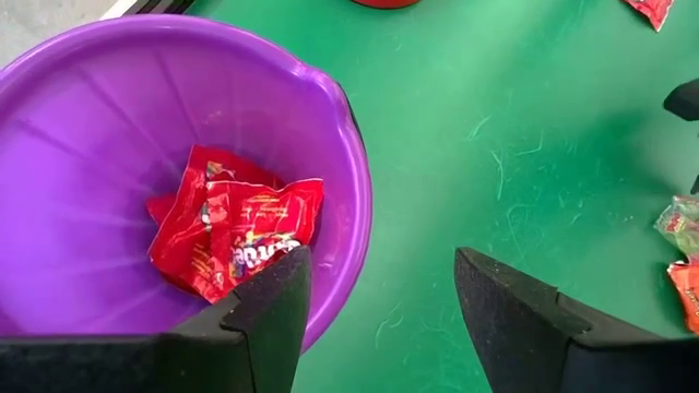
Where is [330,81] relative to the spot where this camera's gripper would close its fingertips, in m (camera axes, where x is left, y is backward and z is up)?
(0.020, -0.052, 0.073)

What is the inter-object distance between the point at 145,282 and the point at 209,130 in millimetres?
106

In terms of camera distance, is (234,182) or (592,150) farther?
(592,150)

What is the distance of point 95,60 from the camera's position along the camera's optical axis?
6.19 inches

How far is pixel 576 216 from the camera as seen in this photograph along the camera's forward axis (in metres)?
0.357

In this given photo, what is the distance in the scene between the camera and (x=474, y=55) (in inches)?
14.14

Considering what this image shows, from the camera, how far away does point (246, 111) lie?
211mm

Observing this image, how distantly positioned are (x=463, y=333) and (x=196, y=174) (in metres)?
0.252

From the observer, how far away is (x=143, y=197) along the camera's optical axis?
24.5cm

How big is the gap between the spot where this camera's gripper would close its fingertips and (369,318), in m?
0.198

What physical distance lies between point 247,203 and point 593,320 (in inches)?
7.44

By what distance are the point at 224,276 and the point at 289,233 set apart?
0.054 m

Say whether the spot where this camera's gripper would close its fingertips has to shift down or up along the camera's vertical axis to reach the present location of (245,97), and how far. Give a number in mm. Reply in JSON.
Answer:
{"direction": "up", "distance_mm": 76}

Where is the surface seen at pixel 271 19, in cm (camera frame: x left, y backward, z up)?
(7.2, -31.3, 16.1)

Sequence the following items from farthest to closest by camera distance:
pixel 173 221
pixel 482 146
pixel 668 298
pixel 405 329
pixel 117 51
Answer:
1. pixel 668 298
2. pixel 482 146
3. pixel 405 329
4. pixel 173 221
5. pixel 117 51

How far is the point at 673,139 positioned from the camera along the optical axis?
406 millimetres

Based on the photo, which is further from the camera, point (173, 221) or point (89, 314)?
point (173, 221)

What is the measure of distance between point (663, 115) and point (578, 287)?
0.793ft

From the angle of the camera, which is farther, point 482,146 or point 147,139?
point 482,146

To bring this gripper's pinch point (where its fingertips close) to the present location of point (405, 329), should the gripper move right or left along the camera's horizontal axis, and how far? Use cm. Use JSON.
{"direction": "right", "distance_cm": 3.4}

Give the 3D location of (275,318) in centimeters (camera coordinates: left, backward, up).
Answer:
(1.5, -7.1, -2.4)

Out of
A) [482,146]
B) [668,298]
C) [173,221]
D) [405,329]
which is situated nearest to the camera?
[173,221]

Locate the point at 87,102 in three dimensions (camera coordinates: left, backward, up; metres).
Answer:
(0.128, -0.169, 0.047)

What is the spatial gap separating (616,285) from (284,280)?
1.315 ft

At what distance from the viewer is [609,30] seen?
0.410m

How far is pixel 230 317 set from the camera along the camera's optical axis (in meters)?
0.063

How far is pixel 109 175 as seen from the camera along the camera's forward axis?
210 millimetres
